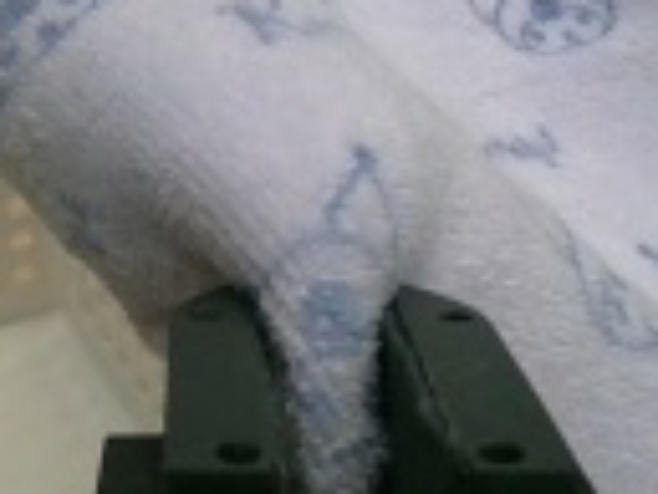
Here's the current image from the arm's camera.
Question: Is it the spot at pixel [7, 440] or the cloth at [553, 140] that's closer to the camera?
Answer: cloth at [553, 140]

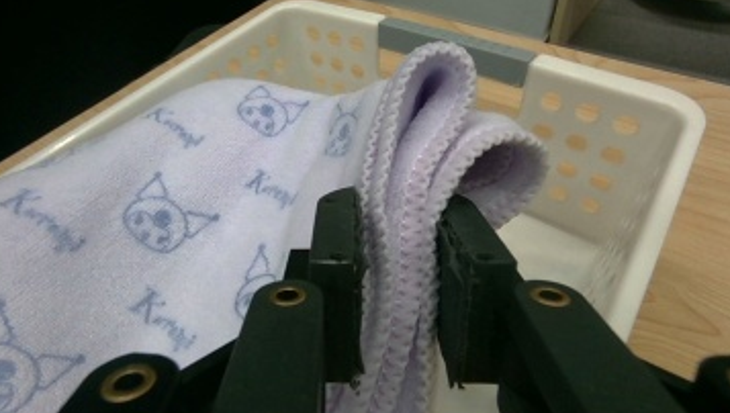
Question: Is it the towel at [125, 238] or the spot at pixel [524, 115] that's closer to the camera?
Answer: towel at [125, 238]

